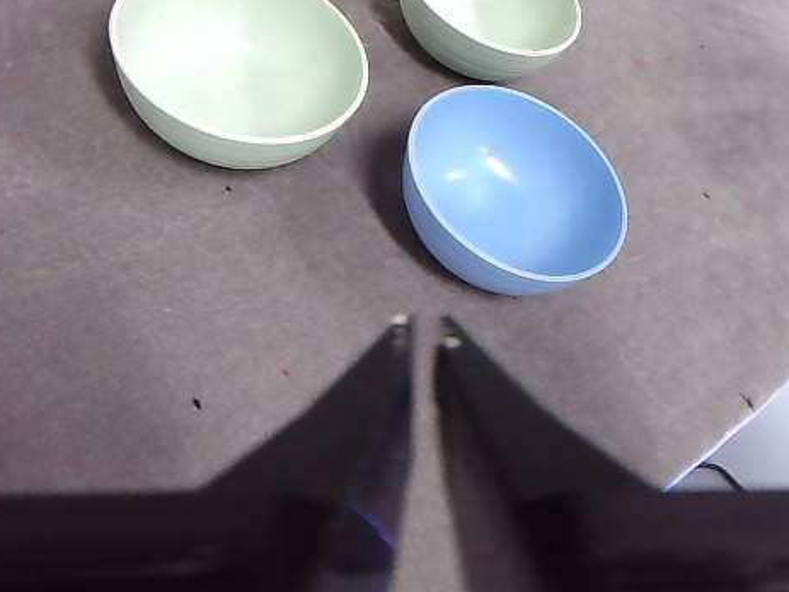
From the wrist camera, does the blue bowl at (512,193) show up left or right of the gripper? With the gripper as reference, the blue bowl at (512,193) sits to the right.
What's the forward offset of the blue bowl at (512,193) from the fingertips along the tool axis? In the gripper's forward direction, the gap from the tips to the blue bowl at (512,193) measures 13.7 inches.
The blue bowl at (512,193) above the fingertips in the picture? Yes.
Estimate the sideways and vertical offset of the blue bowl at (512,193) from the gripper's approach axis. The in-plane displacement from the gripper axis to the blue bowl at (512,193) amounts to 2.2 inches right and 4.2 inches down.
